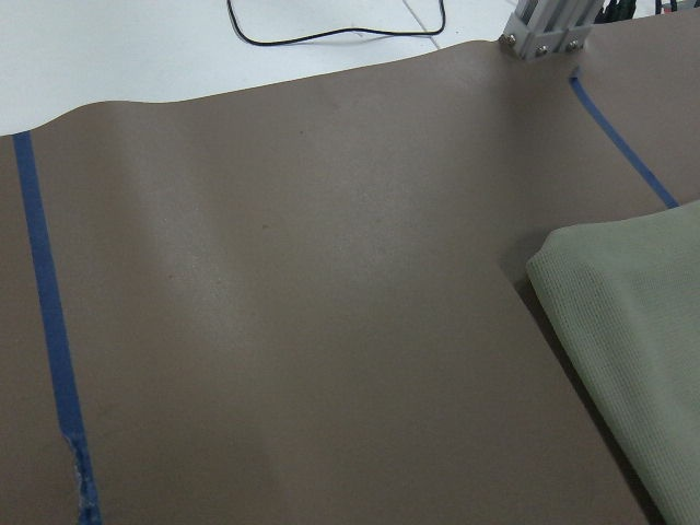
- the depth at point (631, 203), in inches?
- About 14.0 in.
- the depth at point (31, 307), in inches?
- About 10.4 in.
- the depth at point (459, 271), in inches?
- About 12.2 in.
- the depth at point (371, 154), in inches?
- About 13.7 in.
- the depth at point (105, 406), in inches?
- About 9.7 in.
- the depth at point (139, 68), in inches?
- About 20.0 in.
